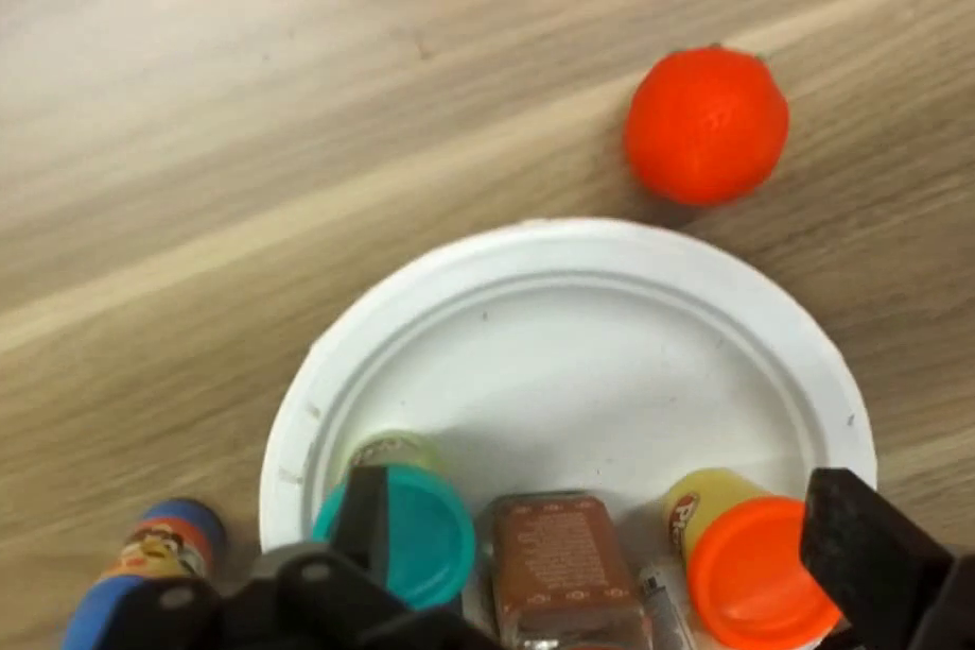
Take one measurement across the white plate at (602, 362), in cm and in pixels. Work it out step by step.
Real size ≈ 18.9 cm
Edge pixels: (294, 379), (861, 398)
Apparent size = √((861 − 294)² + (398 − 379)²) = 567 px
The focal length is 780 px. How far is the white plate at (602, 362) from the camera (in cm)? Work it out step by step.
Depth = focal length × real size / apparent size = 780 × 18.9 / 567 = 26.0 cm
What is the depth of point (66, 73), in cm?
24.4
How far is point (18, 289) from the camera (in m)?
0.267
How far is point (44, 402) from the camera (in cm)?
28.0
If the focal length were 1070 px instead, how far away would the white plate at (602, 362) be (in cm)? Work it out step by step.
Depth = focal length × real size / apparent size = 1070 × 18.9 / 567 = 35.7 cm
